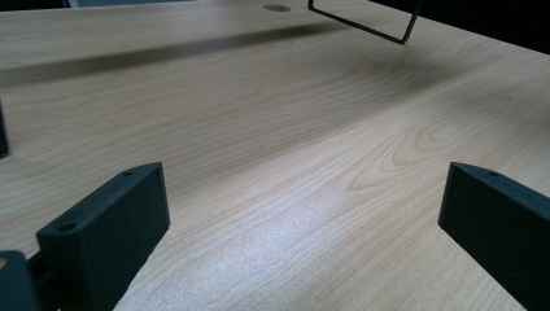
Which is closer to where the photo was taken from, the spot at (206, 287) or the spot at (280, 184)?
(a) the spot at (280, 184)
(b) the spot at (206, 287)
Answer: (b)
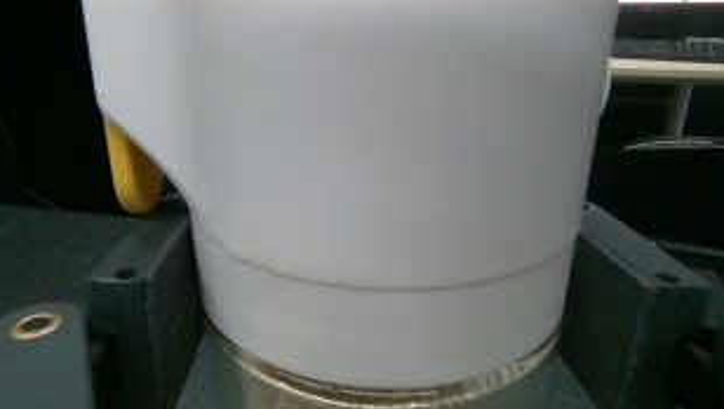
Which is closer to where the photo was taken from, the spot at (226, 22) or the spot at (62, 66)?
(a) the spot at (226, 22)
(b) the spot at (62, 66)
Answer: (a)
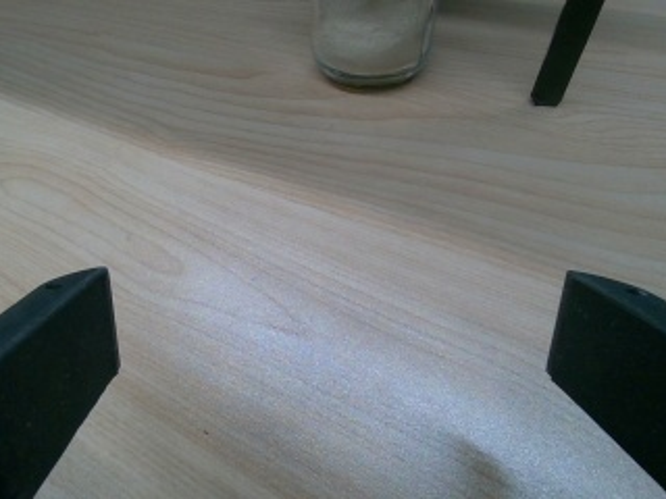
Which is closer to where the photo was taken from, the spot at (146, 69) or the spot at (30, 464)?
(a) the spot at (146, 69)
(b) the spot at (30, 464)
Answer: (b)
